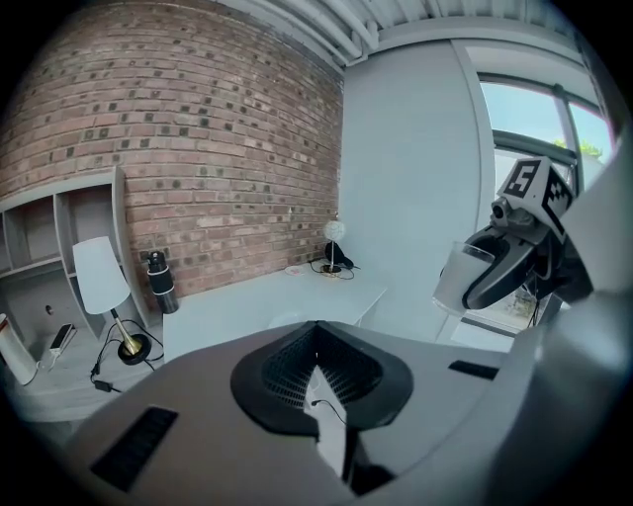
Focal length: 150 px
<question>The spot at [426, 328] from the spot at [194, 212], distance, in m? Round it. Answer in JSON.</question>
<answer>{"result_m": 1.62}</answer>
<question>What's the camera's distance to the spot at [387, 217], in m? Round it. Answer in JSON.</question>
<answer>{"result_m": 1.03}</answer>
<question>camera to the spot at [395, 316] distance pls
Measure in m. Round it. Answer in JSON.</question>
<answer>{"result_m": 1.07}</answer>
